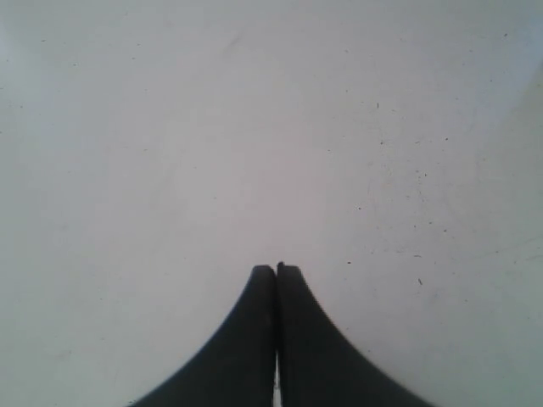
Find the depth of the spot at column 445, row 267. Roughly is fine. 25 centimetres
Depth of the spot at column 98, row 181 from the viewer? Roughly is fine. 30 centimetres
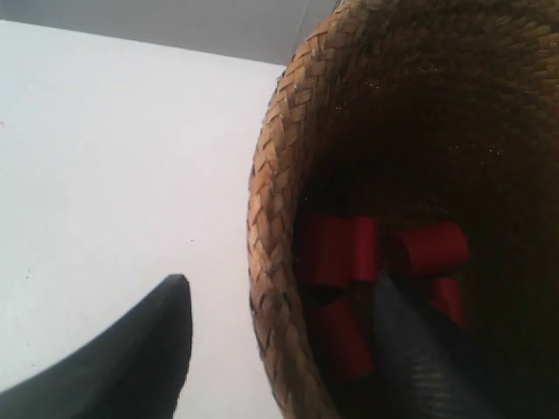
Find the depth of the spot at column 212, row 231. Roughly is fine. 38 centimetres
Depth of the spot at column 198, row 308 from the viewer? Roughly is fine. 35 centimetres
